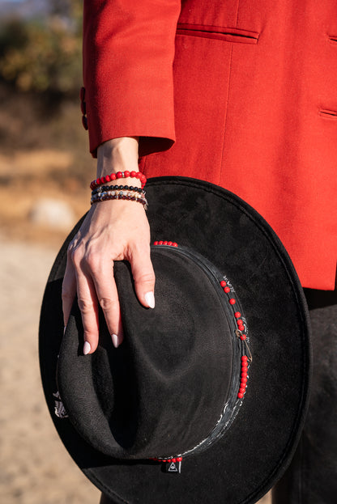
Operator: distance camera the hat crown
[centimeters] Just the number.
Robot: 91.3
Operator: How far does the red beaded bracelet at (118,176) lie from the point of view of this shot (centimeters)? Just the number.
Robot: 96.7
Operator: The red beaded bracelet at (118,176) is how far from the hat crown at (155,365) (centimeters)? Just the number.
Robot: 22.9
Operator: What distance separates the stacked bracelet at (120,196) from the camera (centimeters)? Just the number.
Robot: 95.6
